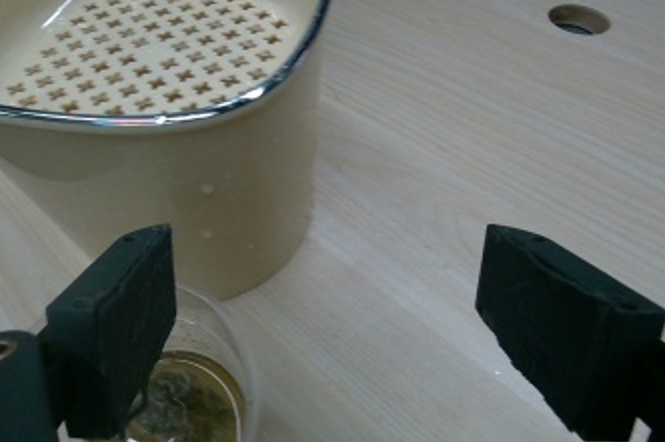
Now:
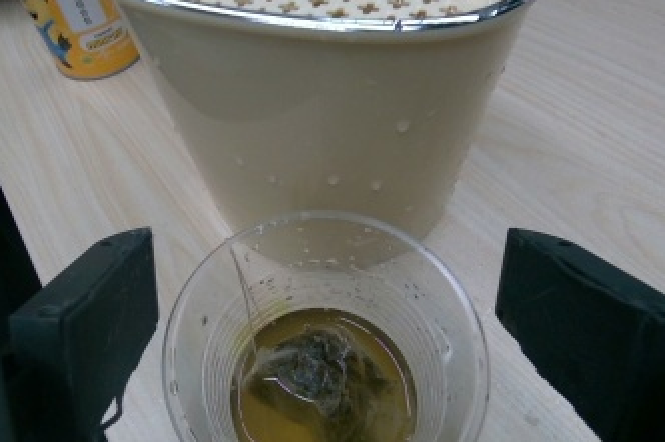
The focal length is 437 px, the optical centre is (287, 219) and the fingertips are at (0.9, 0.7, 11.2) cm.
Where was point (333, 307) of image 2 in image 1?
[178, 349]
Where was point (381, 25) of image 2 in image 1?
[151, 120]
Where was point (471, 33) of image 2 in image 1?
[232, 118]
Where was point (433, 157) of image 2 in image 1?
[254, 205]
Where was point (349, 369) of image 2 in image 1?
[197, 404]
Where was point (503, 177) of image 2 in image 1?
[358, 197]
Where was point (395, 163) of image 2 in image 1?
[216, 216]
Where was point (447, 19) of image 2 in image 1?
[206, 110]
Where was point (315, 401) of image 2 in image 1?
[162, 439]
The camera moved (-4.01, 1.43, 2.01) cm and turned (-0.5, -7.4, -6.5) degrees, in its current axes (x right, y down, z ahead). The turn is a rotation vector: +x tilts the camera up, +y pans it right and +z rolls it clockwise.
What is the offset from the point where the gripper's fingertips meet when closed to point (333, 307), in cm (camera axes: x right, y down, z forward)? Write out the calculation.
Same point in image 1: (178, 349)
Lens distortion: small
Without the rotation = (178, 349) rotated by (0.5, 7.4, 6.5) degrees = (223, 332)
Parallax in x = 223 − 333 = -110 px
Pixels from centre = 223 − 287 = -64 px
Depth = (focal length × move right − pixels from centre × move ahead) ÷ parallax = (437 × (-4.01) − (-64) × 2.01) ÷ (-110) = (-1752.37 − (-128.64)) ÷ (-110) = -1623.73 ÷ (-110) = 14.8 cm
Right of the camera = (x − centre x) × depth ÷ focal length = (333 − 287) × 14.8 ÷ 437 = 1.6 cm
Down from the camera = (y − centre y) × depth ÷ focal length = (307 − 219) × 14.8 ÷ 437 = 3.0 cm
From the fingertips = (right, down, depth) − fingertips = (1.6, 3.0, 14.8) − (0.9, 0.7, 11.2) = (0.7, 2.3, 3.6) cm
Between the fingers? no
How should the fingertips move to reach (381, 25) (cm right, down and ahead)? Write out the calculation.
Same point in image 1: (151, 120)
Lens distortion: small
Without the rotation = (151, 120) rotated by (0.5, 7.4, 6.5) degrees = (222, 108)
Parallax in x = 222 − 381 = -159 px
Pixels from centre = 222 − 287 = -65 px
Depth = (focal length × move right − pixels from centre × move ahead) ÷ parallax = (437 × (-4.01) − (-65) × 2.01) ÷ (-159) = (-1752.37 − (-130.65)) ÷ (-159) = -1621.72 ÷ (-159) = 10.2 cm
Right of the camera = (x − centre x) × depth ÷ focal length = (381 − 287) × 10.2 ÷ 437 = 2.2 cm
Down from the camera = (y − centre y) × depth ÷ focal length = (25 − 219) × 10.2 ÷ 437 = -4.5 cm
From the fingertips = (right, down, depth) − fingertips = (2.2, -4.5, 10.2) − (0.9, 0.7, 11.2) = (1.3, -5.2, -1.0) cm
Between the fingers? no
